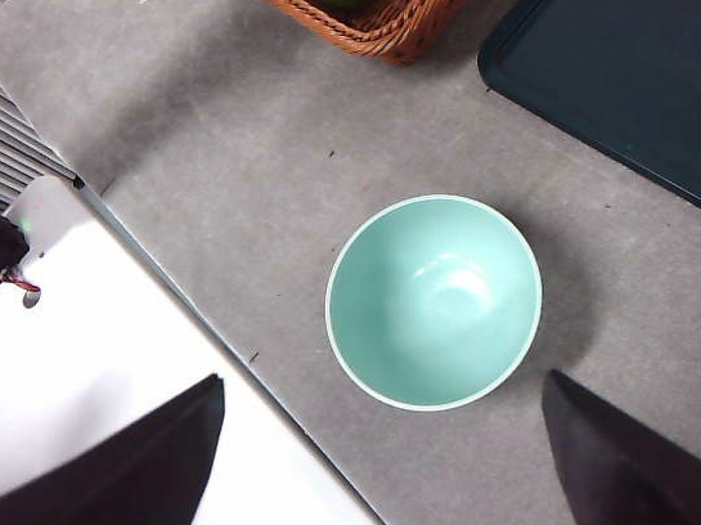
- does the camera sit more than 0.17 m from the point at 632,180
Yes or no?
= yes
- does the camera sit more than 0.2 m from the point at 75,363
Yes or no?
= yes
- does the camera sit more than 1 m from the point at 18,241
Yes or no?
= no
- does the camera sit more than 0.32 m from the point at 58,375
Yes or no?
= yes
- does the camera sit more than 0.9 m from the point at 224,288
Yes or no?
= no
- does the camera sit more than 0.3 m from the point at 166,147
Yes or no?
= yes
